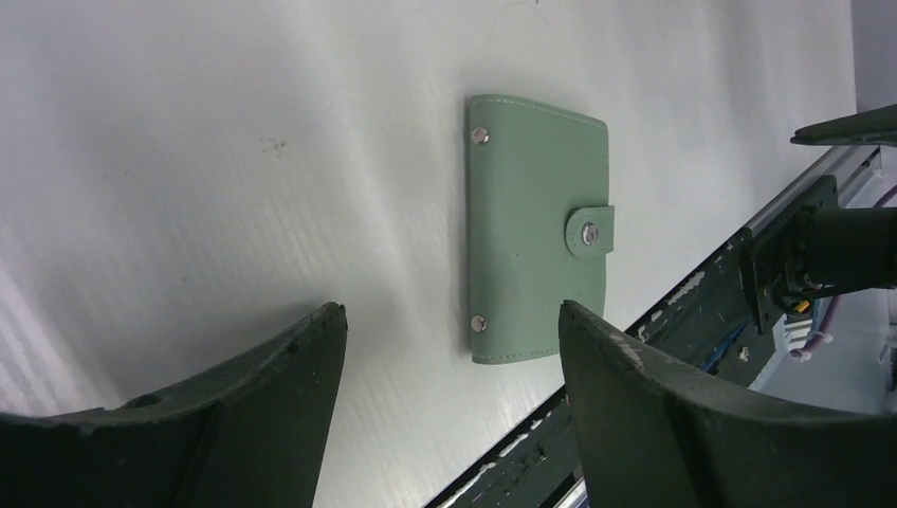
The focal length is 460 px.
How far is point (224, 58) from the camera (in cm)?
12.9
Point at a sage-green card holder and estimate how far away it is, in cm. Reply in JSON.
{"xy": [539, 233], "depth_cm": 18.8}
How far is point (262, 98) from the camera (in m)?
0.135
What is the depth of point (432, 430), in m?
0.177
